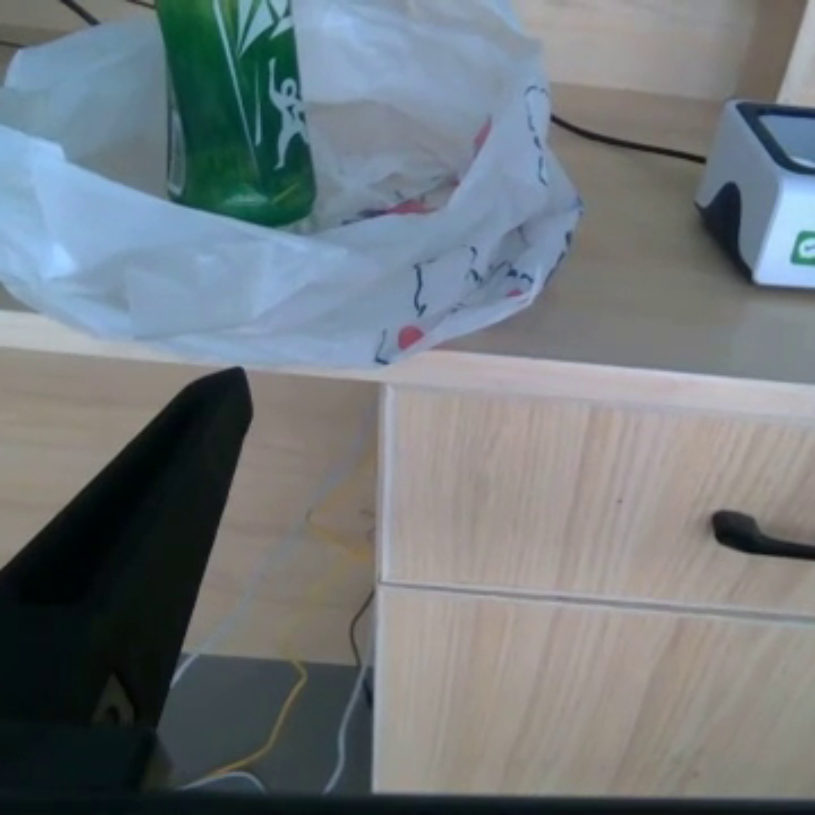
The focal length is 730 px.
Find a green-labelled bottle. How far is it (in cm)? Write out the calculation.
Location: (241, 114)
Opposite edges: (168, 118), (304, 109)
Apparent span = √((304 - 168)² + (118 - 109)²) = 136 px
Physical span ≈ 6.0 cm
Depth = focal length · physical span / apparent span = 730 · 6.0 / 136 = 32.2 cm
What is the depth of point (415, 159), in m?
0.41
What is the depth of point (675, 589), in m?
0.41
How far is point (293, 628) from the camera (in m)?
1.09
